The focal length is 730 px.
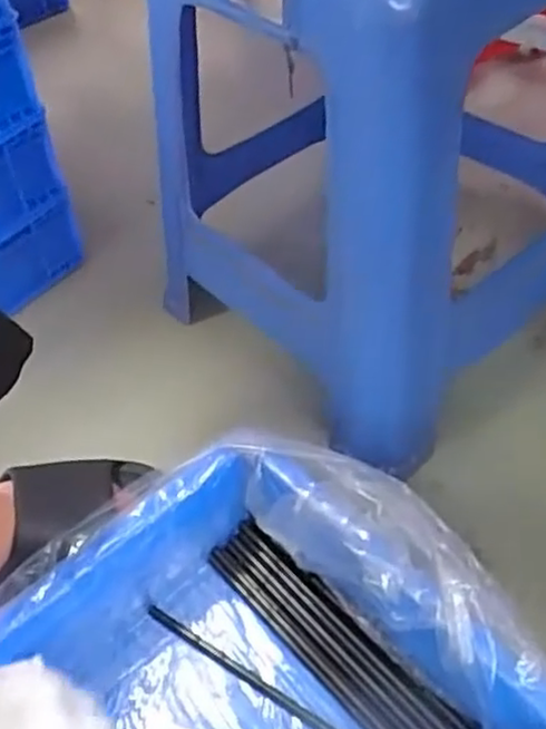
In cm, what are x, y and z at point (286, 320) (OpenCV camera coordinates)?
(1.2, -4.0, 64.3)

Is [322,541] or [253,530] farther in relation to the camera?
[253,530]

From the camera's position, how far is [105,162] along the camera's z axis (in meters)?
1.267

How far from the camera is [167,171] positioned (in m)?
0.694

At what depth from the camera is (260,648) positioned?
589 mm

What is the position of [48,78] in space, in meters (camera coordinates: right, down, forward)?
(-0.434, -0.552, 1.355)

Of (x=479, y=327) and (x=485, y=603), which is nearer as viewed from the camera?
(x=485, y=603)

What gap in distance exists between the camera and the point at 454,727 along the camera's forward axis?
1.746 feet

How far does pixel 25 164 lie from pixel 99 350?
0.212 meters

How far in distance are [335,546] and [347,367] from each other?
15.4cm

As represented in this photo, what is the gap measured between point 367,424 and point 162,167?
0.314 meters

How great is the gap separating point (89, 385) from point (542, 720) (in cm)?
50.5

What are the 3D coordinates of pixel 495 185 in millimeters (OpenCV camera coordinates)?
(278, -225, 906)

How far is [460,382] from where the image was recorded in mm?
740

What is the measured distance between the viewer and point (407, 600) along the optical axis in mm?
477

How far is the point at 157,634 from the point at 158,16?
1.610 ft

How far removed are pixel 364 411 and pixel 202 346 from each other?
0.233 m

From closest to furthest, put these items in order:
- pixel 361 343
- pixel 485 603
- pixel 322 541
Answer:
1. pixel 485 603
2. pixel 322 541
3. pixel 361 343

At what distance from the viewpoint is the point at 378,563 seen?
0.485m

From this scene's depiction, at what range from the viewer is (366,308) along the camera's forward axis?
0.579 metres

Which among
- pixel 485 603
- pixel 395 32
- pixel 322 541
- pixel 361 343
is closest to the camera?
pixel 395 32

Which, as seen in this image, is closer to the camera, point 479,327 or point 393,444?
point 479,327

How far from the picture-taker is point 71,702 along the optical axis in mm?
456
